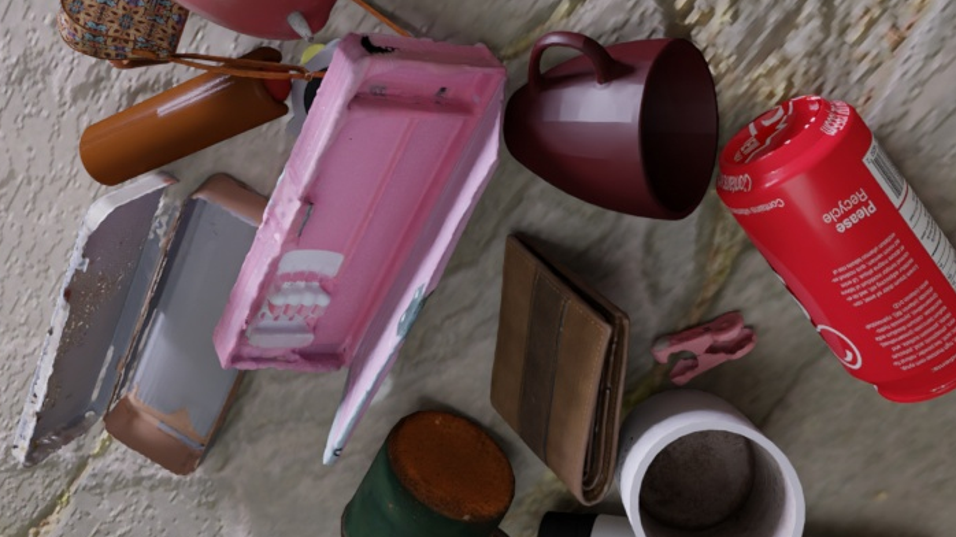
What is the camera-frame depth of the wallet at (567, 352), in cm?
68.6
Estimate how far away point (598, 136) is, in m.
0.57
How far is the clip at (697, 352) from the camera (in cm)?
68.5
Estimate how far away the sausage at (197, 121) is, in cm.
72.4
